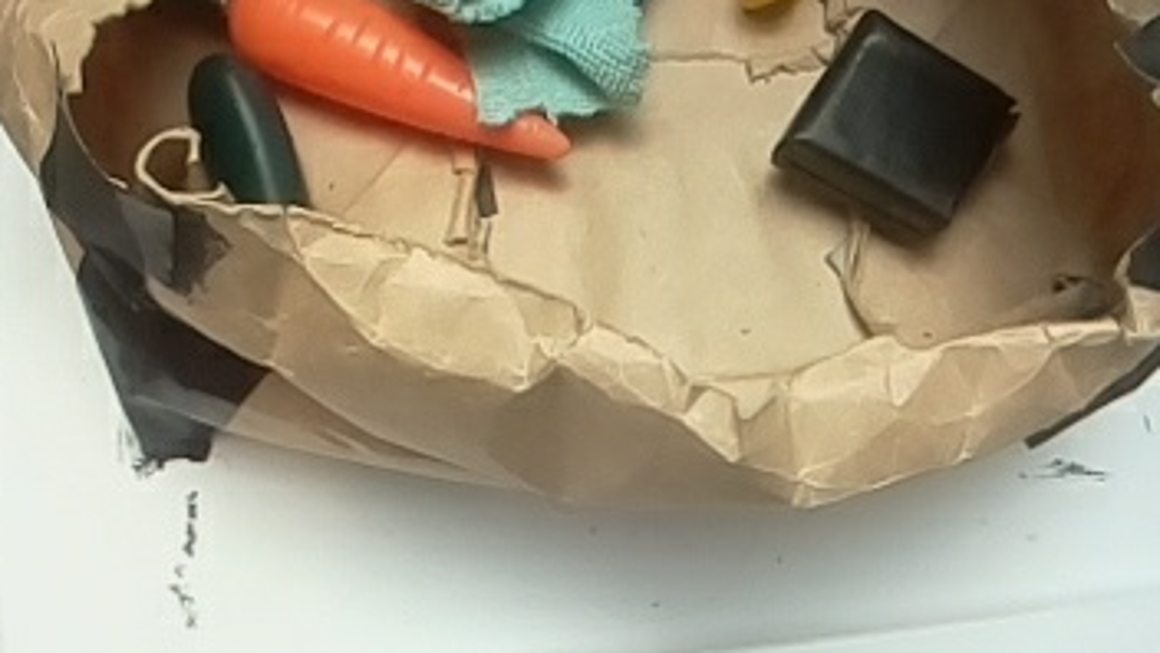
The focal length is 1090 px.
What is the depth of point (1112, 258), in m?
0.277
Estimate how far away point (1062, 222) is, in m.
0.293
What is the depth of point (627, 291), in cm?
30.0
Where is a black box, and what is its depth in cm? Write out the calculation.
Location: (898, 126)
Edges: (818, 82), (977, 183)
Span in pixels = √((977 - 818)² + (183 - 82)²) = 188 px
True span ≈ 4.9 cm
Distance = focal length · true span / span in pixels = 1090 · 4.9 / 188 = 28.4 cm
